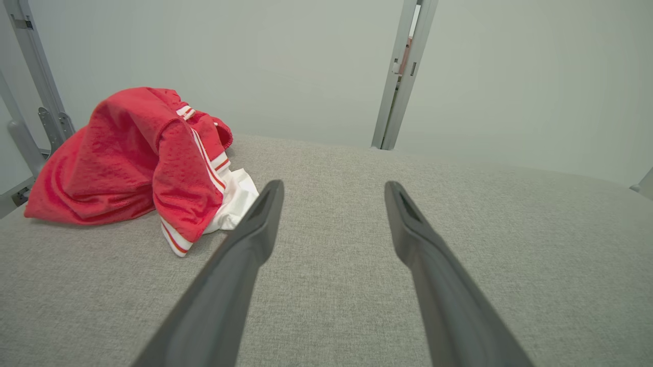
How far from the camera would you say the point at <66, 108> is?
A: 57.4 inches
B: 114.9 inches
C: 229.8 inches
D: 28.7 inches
D

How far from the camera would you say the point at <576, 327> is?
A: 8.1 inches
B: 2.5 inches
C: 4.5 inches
A

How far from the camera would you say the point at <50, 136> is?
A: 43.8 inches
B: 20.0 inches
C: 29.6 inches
C

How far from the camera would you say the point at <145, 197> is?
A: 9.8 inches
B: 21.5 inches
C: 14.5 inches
A

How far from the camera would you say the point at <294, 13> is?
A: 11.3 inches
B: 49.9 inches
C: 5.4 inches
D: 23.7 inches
D

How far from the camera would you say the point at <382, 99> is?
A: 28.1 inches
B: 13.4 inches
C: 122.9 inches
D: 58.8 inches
A

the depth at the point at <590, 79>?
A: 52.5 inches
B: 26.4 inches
B

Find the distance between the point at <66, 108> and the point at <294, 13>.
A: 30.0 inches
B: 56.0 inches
A

